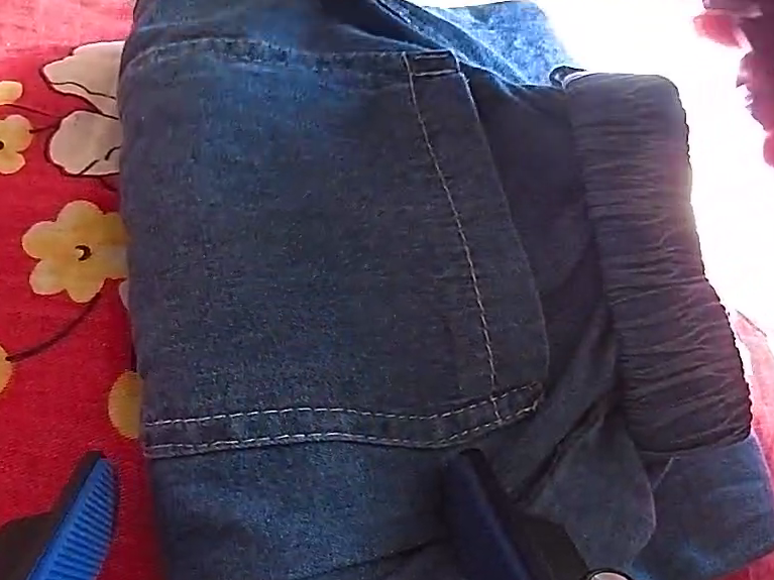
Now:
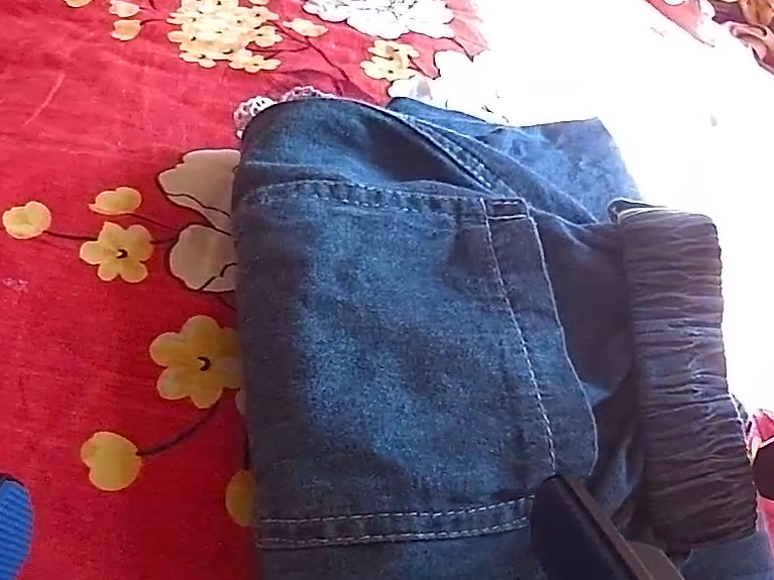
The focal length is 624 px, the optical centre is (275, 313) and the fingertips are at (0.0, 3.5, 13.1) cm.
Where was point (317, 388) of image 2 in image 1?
[213, 255]
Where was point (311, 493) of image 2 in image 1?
[212, 384]
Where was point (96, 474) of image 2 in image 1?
out of view
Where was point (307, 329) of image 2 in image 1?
[199, 188]
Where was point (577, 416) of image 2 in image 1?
[519, 302]
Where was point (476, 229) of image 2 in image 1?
[398, 88]
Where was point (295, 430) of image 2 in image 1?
[188, 307]
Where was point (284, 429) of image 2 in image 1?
[174, 307]
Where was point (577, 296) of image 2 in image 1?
[519, 162]
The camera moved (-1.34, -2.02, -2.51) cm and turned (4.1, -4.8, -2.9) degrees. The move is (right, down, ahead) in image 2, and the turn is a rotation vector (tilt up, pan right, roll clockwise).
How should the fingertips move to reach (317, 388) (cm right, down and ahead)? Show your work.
In image 1: (213, 255)
Lens distortion: small
With the camera's turn undone = (213, 255) rotated by (-4.1, 4.8, 2.9) degrees = (267, 298)
Disparity in y = 298 - 388 = -90 px
Pixels from centre = 298 - 313 = -15 px
Depth = (focal length * move down - pixels from centre * move ahead) / disparity = (624 * (-2.02) - (-15) * (-2.51)) / (-90) = (-1260.48 - 37.65) / (-90) = -1298.13 / (-90) = 14.4 cm
Right of the camera = (x - centre x) * depth / focal length = (317 - 275) * 14.4 / 624 = 1.0 cm
Down from the camera = (y - centre y) * depth / focal length = (388 - 313) * 14.4 / 624 = 1.7 cm
Offset = (right, down, depth) - fingertips = (1.0, 1.7, 14.4) - (0.0, 3.5, 13.1) = (1.0, -1.8, 1.3) cm
Would closing now pinch that exact spot? no
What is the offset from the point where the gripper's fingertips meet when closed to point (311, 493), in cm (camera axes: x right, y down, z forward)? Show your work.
In image 1: (212, 384)
Lens distortion: too large to triangulate
Depth by eye ~ 13.7 cm
Right of the camera = (x - centre x) * depth / focal length = (311 - 275) * 13.7 / 624 = 0.8 cm
Down from the camera = (y - centre y) * depth / focal length = (493 - 313) * 13.7 / 624 = 4.0 cm
Offset = (right, down, depth) - fingertips = (0.8, 4.0, 13.7) - (0.0, 3.5, 13.1) = (0.8, 0.5, 0.6) cm
Would closing now pinch that exact spot? yes
